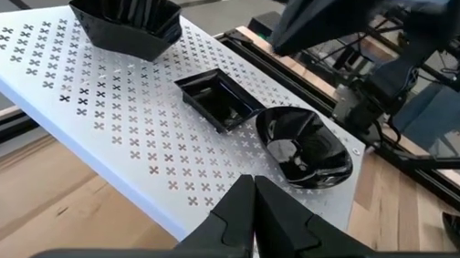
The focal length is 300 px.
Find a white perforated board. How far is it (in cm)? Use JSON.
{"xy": [99, 96], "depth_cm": 21.3}
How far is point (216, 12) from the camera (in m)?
2.785
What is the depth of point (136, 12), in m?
0.290
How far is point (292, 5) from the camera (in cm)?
23.8
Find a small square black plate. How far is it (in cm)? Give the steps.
Position in the image: (214, 95)
Edges: (193, 75), (243, 121)
Size in the image = sqrt((243 - 193)^2 + (121 - 75)^2) = 68 px
True size: about 6.0 cm
Depth = focal length * true size / size in the image = 300 * 6.0 / 68 = 26.5 cm
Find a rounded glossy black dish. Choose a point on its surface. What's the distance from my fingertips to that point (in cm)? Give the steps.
Where the fingertips would meet: pixel (257, 192), depth: about 11.0 cm
Rounded glossy black dish: pixel (310, 154), depth: about 24.3 cm
Ahead = object depth - fingertip depth = 24.3 - 11.0 = 13.3 cm
Right of the fingertips: about 5.6 cm
Down from the fingertips: about -0.7 cm
Straight-line distance = sqrt(ahead^2 + right^2 + down^2) = sqrt(13.3^2 + 5.6^2 + (-0.7)^2) = 14.4 cm
